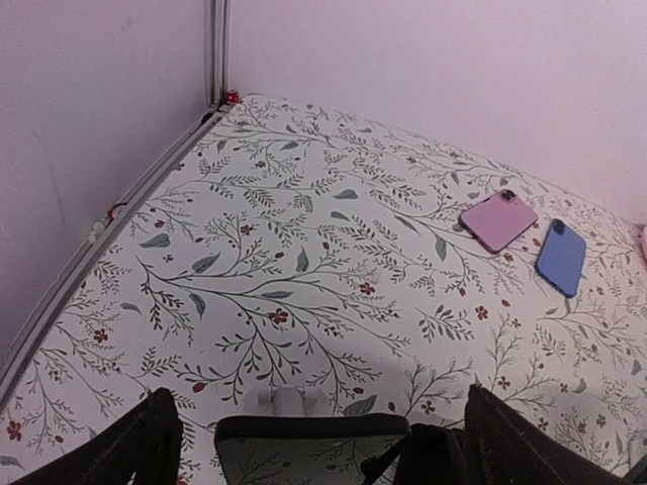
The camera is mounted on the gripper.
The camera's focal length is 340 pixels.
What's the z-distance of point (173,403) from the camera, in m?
0.092 m.
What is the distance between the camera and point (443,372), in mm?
282 mm.
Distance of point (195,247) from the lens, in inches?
13.2 in.
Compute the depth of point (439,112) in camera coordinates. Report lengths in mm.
516 mm.
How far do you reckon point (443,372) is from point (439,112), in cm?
40.9 cm.
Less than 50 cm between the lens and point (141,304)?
Yes.
